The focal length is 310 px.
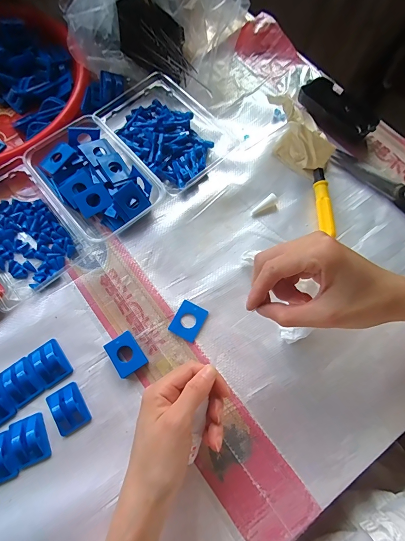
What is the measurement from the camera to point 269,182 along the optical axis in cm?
42.4

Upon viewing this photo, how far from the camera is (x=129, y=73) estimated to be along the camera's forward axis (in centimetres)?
45.5

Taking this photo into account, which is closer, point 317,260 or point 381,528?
point 317,260

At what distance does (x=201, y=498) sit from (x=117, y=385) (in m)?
0.14

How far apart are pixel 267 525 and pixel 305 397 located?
0.12 metres

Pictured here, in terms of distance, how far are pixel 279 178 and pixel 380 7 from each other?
1.14 meters

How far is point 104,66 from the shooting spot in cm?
45.0

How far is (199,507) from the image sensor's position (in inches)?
11.43

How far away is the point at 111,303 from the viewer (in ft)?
1.17

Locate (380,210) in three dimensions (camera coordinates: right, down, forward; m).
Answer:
(0.224, -0.075, 0.419)

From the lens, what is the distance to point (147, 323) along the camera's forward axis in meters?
0.35

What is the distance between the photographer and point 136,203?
39.0cm

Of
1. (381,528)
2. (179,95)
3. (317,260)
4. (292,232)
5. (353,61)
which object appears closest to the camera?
(317,260)

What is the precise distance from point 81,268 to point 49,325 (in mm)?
77

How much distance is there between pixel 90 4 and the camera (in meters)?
0.42

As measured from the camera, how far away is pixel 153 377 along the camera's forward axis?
332 mm

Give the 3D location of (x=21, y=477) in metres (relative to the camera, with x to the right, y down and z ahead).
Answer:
(-0.183, 0.208, 0.291)

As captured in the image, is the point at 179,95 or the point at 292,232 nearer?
the point at 292,232

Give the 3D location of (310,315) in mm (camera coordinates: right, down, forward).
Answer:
(87, 38, 262)

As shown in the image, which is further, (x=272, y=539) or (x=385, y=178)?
(x=385, y=178)

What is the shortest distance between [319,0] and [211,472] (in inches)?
57.14

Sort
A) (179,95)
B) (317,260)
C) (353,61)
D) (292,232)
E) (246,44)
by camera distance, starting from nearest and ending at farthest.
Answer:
1. (317,260)
2. (292,232)
3. (179,95)
4. (246,44)
5. (353,61)

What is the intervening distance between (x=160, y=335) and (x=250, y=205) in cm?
20.3
